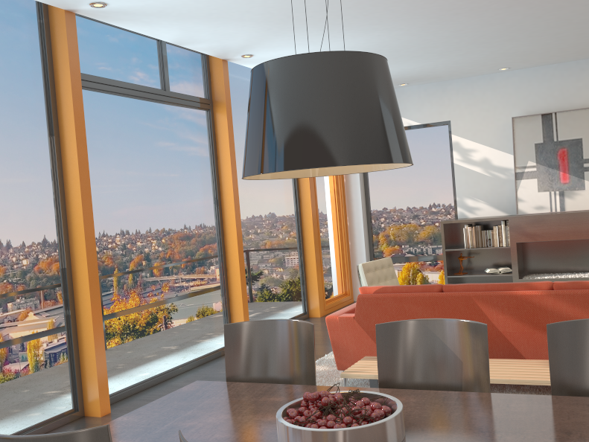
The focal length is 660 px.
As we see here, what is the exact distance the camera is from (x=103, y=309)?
5540 millimetres

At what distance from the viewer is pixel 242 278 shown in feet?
23.5

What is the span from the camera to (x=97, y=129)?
5.63m

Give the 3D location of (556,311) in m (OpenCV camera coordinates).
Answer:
(1.76, 0.61, 4.37)

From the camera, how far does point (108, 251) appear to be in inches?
222

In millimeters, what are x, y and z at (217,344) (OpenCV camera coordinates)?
(-816, 1301, 7002)

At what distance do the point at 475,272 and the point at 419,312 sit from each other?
4.51m

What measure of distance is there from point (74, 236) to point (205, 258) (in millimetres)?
1908

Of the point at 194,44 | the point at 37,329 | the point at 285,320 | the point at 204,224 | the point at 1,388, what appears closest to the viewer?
the point at 285,320

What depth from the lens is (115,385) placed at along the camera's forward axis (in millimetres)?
5616

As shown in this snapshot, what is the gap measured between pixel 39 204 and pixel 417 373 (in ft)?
11.1

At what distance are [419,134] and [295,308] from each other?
126 inches

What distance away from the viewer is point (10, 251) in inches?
187

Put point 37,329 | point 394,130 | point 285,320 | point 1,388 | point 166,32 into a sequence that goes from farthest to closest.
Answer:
point 166,32, point 37,329, point 1,388, point 285,320, point 394,130

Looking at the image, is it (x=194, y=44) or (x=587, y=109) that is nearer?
(x=194, y=44)

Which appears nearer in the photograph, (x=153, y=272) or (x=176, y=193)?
(x=153, y=272)

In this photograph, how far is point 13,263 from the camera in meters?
4.77

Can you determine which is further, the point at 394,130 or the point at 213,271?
the point at 213,271

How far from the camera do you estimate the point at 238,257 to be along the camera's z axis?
7.13m

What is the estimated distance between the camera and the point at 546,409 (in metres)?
2.30

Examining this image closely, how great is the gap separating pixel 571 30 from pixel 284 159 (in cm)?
612

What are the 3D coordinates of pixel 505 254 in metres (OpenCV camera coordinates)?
(2.91, 0.46, 9.02)

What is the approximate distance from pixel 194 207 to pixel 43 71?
215 cm
